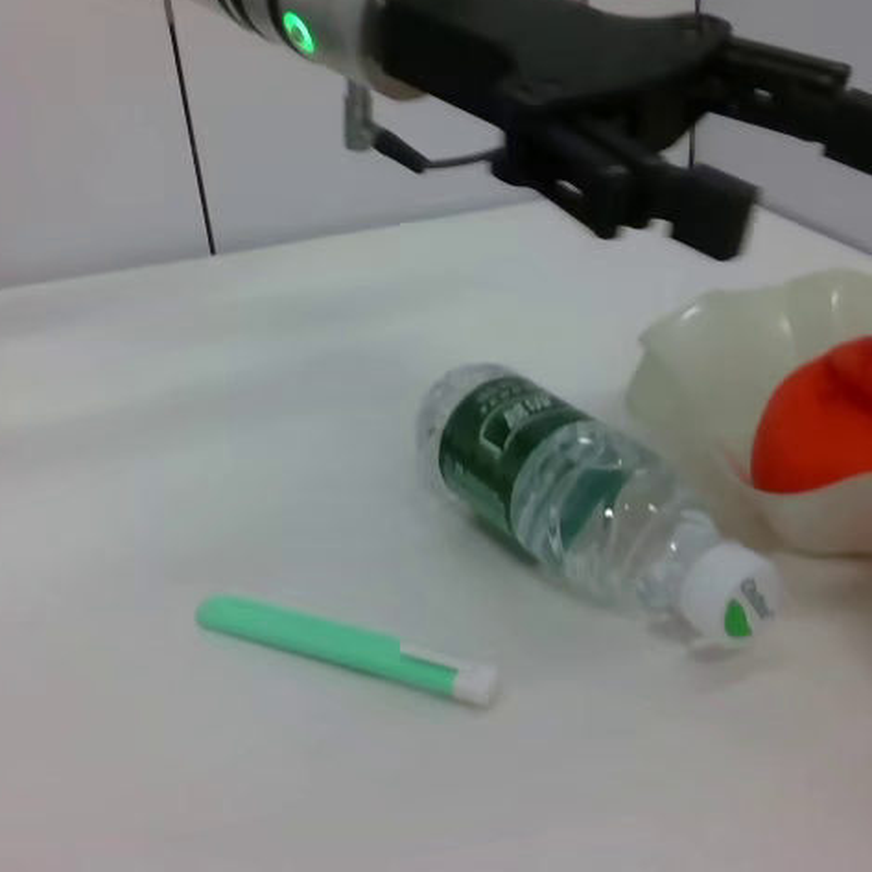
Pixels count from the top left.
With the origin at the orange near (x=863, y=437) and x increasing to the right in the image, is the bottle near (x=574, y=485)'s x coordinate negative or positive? negative
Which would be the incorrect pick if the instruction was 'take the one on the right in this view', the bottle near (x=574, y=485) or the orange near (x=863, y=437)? the bottle
